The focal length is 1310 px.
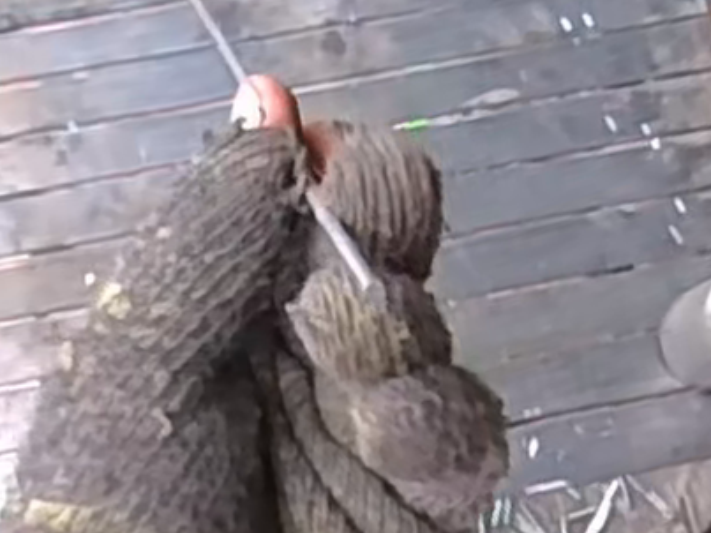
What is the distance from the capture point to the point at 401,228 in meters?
0.230

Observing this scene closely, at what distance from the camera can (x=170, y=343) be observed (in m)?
0.242

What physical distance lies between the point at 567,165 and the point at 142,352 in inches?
11.69

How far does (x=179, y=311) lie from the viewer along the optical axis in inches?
9.60

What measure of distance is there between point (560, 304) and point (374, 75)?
0.122m

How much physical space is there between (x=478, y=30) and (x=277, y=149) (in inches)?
11.88

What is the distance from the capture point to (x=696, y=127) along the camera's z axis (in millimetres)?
507

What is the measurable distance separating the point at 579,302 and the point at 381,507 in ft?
0.805

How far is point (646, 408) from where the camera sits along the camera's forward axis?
18.48 inches

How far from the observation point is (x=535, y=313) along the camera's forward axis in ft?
1.606

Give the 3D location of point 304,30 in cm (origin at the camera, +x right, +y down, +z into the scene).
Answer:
(-2.1, -9.7, 53.9)

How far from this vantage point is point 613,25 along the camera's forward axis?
0.529m

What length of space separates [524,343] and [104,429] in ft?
0.895

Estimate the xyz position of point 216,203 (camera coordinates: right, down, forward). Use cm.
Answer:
(-2.6, -1.2, 24.6)

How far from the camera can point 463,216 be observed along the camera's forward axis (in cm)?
50.0

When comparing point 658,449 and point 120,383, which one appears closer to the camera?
point 120,383

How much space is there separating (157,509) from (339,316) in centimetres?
4.9

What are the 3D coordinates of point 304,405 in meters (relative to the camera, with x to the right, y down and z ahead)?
(-0.010, 0.028, 0.266)

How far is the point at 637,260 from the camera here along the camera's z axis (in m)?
0.491
